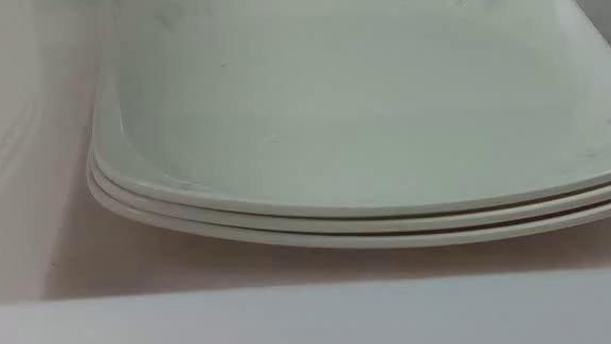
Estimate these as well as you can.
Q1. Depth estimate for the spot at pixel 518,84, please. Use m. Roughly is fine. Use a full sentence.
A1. The spot at pixel 518,84 sits 0.45 m from the camera.

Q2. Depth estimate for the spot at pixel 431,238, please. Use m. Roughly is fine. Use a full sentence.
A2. The spot at pixel 431,238 sits 0.34 m from the camera.

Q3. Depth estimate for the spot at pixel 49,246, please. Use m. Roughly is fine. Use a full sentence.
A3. The spot at pixel 49,246 sits 0.37 m from the camera.

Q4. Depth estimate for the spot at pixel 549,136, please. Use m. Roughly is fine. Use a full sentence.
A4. The spot at pixel 549,136 sits 0.41 m from the camera.

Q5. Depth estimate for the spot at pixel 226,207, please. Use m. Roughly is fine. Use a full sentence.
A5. The spot at pixel 226,207 sits 0.35 m from the camera.

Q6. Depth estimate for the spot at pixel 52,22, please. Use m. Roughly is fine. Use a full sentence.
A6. The spot at pixel 52,22 sits 0.42 m from the camera.

